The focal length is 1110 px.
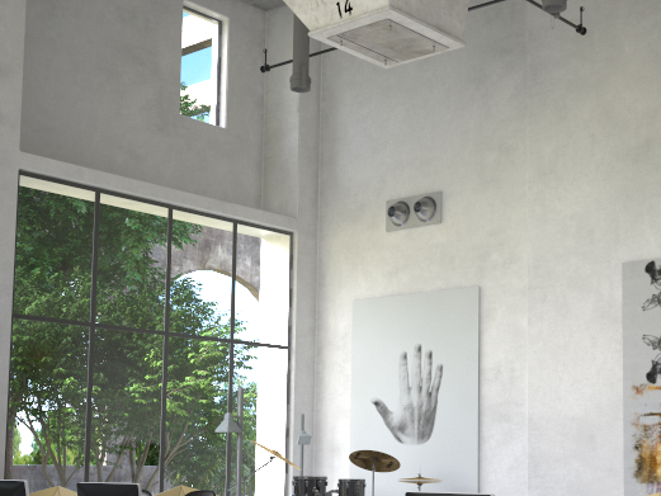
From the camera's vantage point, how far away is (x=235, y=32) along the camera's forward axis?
58.2 ft

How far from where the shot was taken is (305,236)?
17.2 metres

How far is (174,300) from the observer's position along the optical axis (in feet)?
116

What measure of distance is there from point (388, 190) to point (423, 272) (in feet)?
4.70

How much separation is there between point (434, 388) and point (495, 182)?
2955mm

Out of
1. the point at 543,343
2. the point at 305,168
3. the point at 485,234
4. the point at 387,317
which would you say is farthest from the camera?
the point at 305,168

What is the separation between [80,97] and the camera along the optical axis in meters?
15.6

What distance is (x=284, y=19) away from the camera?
1795 centimetres

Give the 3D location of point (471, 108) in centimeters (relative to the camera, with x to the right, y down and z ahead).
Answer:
(197, -193, 1562)

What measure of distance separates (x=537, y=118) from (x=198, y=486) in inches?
935

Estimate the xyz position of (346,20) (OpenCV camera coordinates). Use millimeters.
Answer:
(180, -2230, 11312)

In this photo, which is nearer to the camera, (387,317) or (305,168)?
(387,317)

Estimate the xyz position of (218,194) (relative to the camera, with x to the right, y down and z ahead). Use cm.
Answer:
(-165, -78, 1709)

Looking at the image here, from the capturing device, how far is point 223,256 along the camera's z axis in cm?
4555

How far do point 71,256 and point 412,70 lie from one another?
19803 mm

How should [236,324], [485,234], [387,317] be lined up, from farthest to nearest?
[236,324], [387,317], [485,234]

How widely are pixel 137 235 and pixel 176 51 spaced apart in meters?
19.5

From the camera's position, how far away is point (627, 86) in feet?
43.9

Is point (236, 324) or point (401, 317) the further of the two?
point (236, 324)

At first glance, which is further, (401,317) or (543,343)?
(401,317)

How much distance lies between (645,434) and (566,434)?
108 cm

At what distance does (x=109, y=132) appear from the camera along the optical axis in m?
15.8

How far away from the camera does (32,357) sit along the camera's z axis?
29611 millimetres
